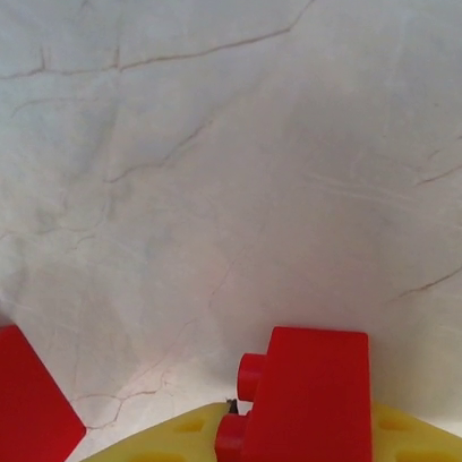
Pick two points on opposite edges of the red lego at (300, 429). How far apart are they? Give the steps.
Physical span: about 2.4 cm
Edge pixels: (219, 429), (370, 429)
Span in the image = 370 - 219 = 151 px
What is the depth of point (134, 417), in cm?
11.8
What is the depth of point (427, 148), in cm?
7.0
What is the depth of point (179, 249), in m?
0.09
